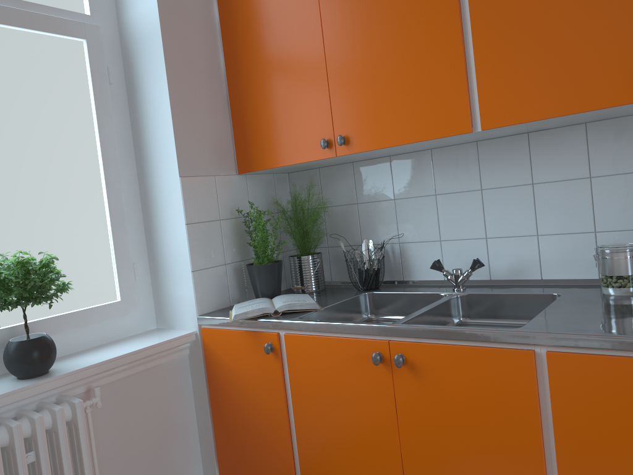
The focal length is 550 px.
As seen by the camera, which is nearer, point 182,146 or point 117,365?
point 117,365

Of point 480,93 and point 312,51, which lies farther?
point 312,51

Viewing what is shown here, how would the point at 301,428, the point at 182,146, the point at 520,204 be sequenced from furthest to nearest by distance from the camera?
the point at 182,146, the point at 520,204, the point at 301,428

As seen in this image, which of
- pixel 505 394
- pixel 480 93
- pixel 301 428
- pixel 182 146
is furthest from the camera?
pixel 182 146

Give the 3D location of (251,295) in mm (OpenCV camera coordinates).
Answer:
(-211, 283, 2402)

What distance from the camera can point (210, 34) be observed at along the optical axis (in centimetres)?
231

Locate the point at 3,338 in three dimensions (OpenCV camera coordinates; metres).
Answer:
(-0.98, 0.35, 1.82)

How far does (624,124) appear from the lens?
178 centimetres

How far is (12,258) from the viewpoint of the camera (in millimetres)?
1841

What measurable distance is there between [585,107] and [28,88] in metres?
1.82

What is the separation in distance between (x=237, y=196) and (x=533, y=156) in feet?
3.90

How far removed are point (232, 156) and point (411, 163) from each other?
0.76 meters

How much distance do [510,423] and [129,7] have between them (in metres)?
2.03

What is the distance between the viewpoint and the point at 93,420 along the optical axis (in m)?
1.88

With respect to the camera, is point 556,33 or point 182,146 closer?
point 556,33

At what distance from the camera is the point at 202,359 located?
7.12 ft

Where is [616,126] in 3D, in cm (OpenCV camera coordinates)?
(104, -34, 179)

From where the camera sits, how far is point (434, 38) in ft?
5.80

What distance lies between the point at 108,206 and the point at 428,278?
1320 mm

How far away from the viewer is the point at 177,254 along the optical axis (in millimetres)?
2190

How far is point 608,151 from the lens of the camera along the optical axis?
181cm

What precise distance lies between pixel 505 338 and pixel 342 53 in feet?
3.76

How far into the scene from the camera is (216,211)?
2271 mm
